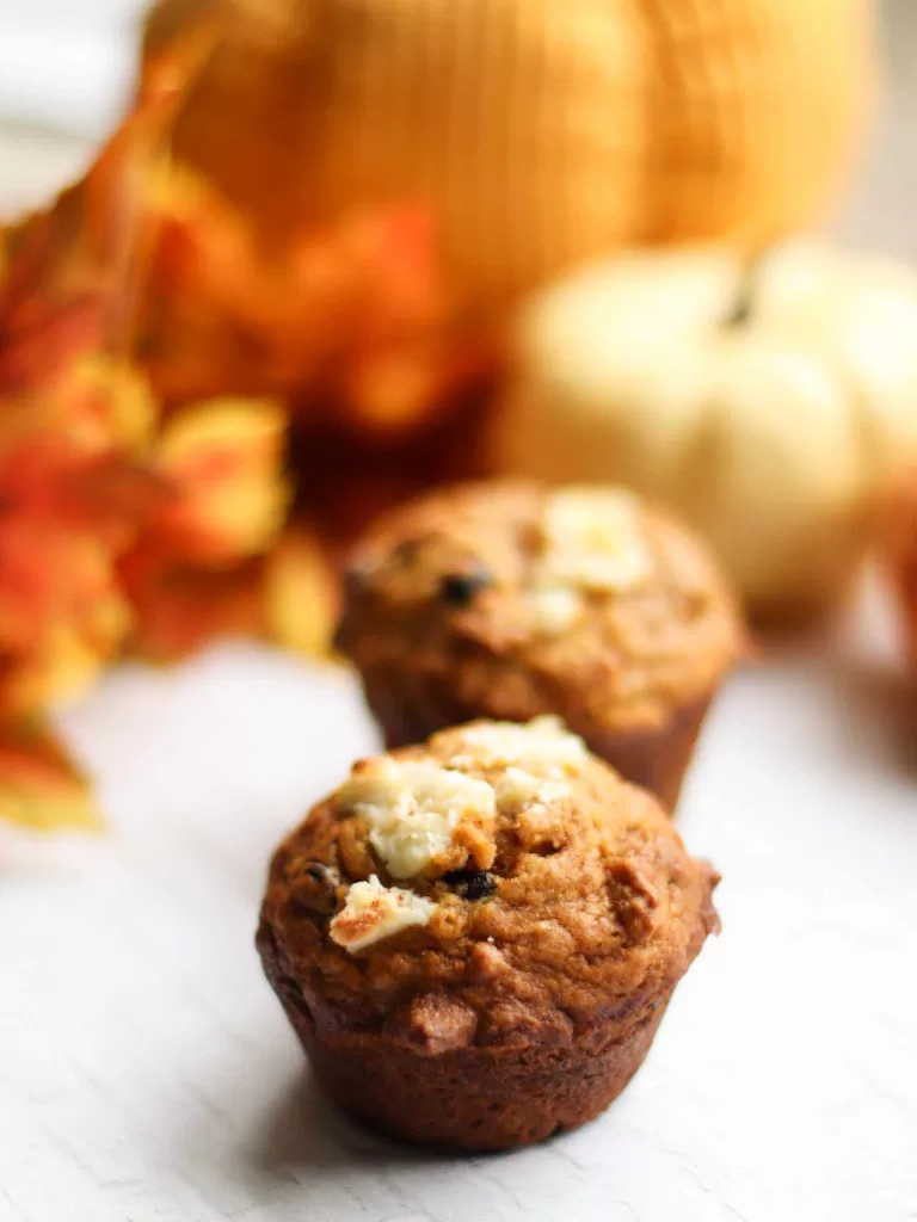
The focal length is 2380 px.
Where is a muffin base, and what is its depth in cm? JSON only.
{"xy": [467, 1081], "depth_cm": 36.5}
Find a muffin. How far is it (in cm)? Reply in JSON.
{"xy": [481, 933], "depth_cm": 36.4}
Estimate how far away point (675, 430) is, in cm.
53.8
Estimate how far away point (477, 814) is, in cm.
37.4
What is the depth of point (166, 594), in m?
0.546
